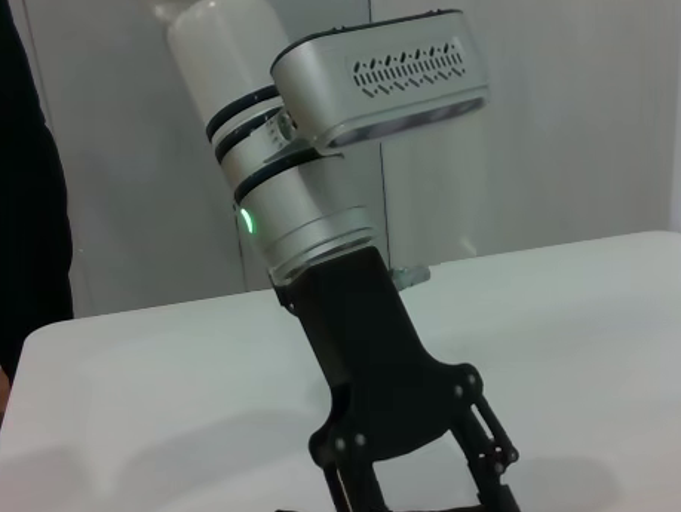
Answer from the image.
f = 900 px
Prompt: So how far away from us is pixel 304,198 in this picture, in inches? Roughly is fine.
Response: 15 inches from the camera.

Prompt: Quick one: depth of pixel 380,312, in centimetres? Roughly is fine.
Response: Depth: 39 centimetres.

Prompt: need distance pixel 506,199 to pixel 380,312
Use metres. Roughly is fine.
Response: I'd say 1.11 metres.

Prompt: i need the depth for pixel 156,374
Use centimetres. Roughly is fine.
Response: About 64 centimetres from the camera.

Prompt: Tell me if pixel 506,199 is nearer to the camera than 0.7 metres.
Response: no

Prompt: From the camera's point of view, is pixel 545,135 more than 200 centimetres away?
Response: no

